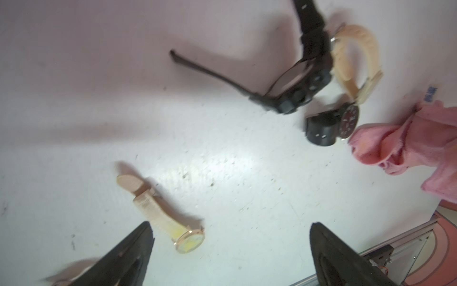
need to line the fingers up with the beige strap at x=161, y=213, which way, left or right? Left
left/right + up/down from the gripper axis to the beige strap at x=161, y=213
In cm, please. 6.9 centimetres to the left, 4.4 centimetres down
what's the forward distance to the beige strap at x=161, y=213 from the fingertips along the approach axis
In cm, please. 5.0 centimetres
